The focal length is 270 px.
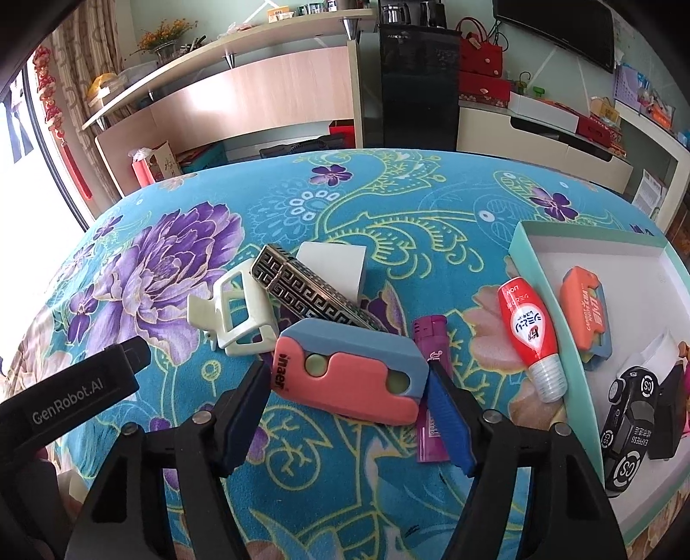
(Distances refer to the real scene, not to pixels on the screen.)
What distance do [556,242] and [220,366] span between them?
10.38 inches

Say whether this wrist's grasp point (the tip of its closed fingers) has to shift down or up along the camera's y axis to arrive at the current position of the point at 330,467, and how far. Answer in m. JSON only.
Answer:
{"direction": "down", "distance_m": 0.043}

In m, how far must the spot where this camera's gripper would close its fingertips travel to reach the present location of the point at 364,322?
0.026

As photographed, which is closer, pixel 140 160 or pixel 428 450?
pixel 428 450

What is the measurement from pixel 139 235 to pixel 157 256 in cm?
7.8

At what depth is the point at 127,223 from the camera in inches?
10.80

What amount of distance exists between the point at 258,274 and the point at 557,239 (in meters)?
0.224

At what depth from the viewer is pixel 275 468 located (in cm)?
10.4

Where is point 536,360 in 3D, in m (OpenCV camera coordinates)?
(0.103, 0.034, 0.111)

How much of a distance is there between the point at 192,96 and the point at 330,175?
4.634ft

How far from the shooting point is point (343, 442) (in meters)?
0.113

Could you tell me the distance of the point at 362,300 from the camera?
0.546 ft

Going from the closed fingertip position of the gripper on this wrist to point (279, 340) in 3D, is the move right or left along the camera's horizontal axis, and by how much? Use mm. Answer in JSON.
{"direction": "left", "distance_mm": 30}

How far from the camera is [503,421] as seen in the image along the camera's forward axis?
0.218 feet

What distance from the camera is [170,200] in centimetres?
28.5

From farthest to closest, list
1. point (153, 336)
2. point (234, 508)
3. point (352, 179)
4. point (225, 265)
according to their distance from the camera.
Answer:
point (352, 179)
point (225, 265)
point (153, 336)
point (234, 508)

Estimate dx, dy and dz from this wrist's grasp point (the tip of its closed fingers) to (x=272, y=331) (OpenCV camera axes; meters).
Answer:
(-0.040, -0.017, 0.012)

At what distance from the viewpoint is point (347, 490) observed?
0.316ft

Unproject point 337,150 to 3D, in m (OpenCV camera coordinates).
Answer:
(-0.008, -0.179, 0.290)

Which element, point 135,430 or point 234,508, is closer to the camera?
point 135,430

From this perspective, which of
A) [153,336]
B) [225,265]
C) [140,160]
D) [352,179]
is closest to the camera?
[153,336]

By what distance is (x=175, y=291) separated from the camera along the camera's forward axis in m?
0.184

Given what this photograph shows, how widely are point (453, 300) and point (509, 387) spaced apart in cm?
6.4

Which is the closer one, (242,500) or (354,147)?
(242,500)

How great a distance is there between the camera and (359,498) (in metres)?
0.094

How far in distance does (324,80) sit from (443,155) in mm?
1080

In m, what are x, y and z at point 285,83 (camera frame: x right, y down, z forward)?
(-0.276, -1.011, 0.933)
